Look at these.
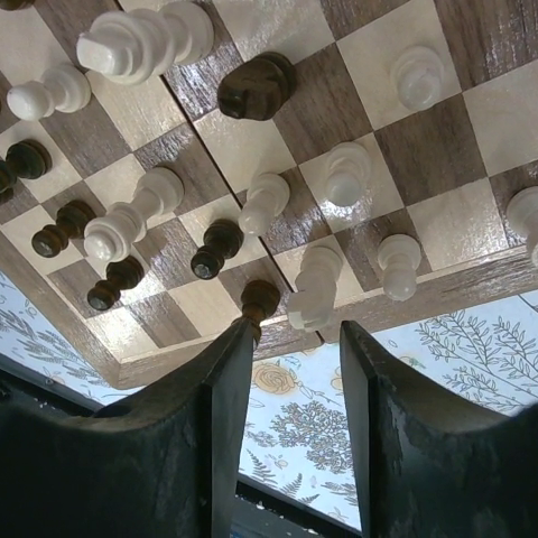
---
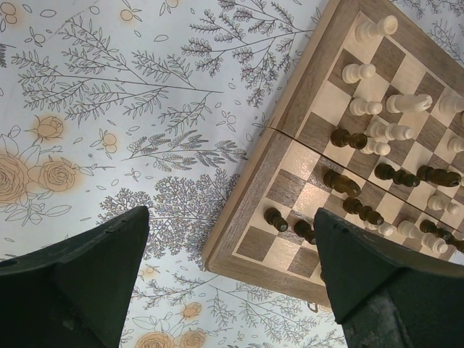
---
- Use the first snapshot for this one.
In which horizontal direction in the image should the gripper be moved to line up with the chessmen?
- Left
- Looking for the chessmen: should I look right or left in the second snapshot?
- Right
